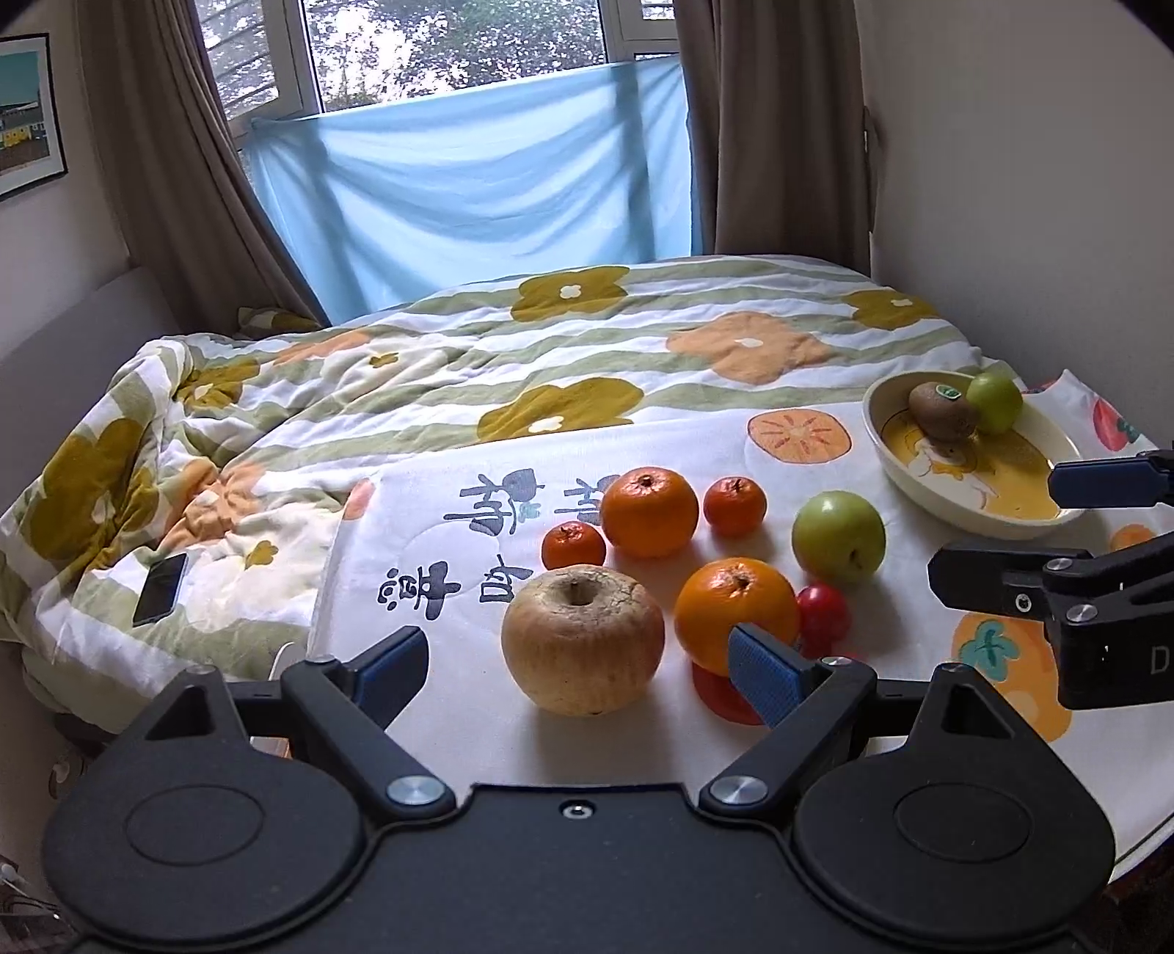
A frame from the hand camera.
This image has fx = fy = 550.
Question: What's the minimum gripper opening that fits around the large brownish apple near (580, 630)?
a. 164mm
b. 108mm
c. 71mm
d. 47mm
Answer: c

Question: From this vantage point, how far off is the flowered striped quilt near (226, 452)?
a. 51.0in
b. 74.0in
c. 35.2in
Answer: c

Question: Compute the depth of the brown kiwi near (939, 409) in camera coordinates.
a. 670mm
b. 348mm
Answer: b

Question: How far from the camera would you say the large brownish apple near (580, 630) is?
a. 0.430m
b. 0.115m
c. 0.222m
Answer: c

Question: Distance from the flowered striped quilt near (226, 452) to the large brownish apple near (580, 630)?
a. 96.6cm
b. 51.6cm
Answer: a

